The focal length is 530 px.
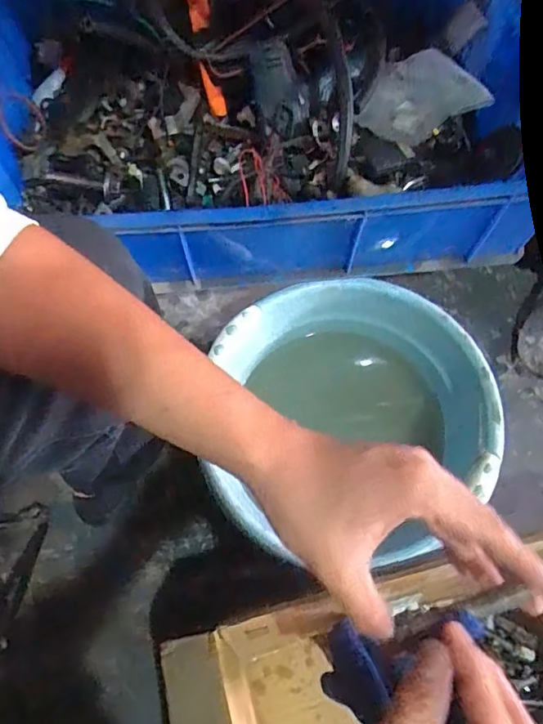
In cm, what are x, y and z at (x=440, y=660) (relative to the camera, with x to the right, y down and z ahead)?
(7.6, 13.5, 23.8)

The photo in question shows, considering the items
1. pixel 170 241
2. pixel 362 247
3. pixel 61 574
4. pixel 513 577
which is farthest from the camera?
pixel 61 574

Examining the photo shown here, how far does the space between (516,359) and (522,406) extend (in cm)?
7.6

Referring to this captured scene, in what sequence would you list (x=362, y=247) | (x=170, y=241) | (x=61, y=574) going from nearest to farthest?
(x=170, y=241) → (x=362, y=247) → (x=61, y=574)

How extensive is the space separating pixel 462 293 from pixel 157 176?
0.52 metres

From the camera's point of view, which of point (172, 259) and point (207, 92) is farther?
point (207, 92)

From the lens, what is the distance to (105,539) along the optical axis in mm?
771

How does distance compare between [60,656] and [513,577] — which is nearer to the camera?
[513,577]

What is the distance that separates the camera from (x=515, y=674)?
663 mm

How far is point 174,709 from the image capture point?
23.86 inches

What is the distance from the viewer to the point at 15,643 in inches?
28.32

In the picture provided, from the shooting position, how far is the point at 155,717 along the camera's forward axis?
2.217ft

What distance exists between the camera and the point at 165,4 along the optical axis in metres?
0.67

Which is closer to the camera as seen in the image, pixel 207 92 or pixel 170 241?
pixel 170 241

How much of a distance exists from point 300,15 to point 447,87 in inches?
8.14

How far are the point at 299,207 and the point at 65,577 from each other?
60.9cm

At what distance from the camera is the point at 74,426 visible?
423 mm

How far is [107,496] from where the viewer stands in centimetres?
77.5

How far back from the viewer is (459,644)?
0.24m

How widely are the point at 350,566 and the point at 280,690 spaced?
0.54 m

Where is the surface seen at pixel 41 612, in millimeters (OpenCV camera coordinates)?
(-324, 353, 741)

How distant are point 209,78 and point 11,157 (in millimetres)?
281

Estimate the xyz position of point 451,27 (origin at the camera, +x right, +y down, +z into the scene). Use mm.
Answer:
(232, -433, 681)
